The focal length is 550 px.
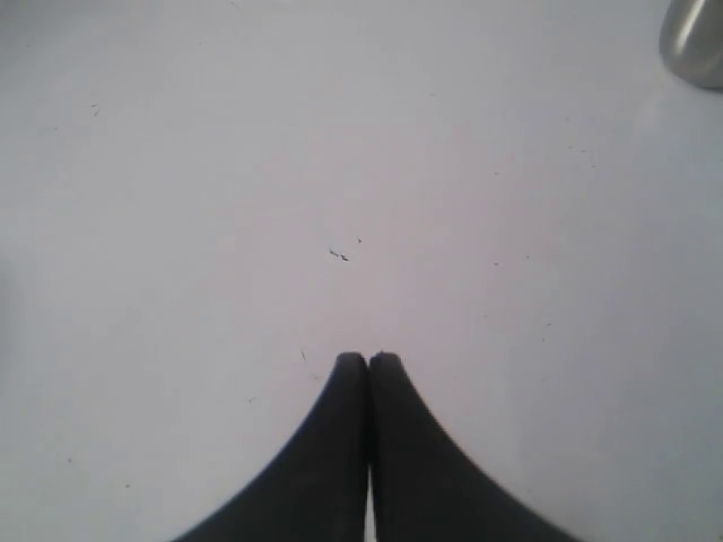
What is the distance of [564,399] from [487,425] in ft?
0.13

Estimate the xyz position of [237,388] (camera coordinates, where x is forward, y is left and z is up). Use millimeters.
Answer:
(299, 65, -77)

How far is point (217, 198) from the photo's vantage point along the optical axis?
387 mm

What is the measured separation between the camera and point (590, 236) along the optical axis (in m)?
0.34

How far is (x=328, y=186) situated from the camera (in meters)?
0.38

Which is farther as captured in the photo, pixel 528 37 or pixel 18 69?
pixel 18 69

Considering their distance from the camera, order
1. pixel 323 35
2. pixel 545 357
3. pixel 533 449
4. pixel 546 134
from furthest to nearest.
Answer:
pixel 323 35 > pixel 546 134 > pixel 545 357 > pixel 533 449

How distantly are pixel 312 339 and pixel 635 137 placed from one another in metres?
0.26

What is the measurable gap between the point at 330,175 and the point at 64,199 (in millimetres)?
191

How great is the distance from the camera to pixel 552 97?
0.41m

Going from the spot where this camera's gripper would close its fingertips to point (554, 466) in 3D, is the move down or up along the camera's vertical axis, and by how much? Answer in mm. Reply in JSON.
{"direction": "down", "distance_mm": 71}

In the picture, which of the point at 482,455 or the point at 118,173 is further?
the point at 118,173

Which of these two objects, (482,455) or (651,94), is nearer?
(482,455)

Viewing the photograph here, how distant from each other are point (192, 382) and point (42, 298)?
12.2 cm

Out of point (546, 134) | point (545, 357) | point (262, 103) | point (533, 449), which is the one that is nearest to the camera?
point (533, 449)

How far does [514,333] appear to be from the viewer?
0.30 m

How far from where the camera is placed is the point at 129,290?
0.35 meters

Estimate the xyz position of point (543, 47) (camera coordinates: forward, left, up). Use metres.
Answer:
(0.450, -0.148, 0.159)

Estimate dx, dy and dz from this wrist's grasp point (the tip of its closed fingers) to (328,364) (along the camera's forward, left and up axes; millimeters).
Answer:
(182, 19, -32)

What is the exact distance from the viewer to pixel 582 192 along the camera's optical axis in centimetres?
35.7

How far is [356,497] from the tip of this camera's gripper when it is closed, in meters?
0.05

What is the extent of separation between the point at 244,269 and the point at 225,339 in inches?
1.91

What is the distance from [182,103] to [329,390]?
1.347 feet

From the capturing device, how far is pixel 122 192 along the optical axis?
0.40 meters

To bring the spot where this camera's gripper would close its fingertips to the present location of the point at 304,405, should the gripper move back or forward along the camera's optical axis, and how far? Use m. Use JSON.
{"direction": "forward", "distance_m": 0.170}

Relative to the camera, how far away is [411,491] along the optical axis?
0.07 m

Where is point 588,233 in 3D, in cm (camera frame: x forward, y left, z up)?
(33.8, -13.8, 0.8)
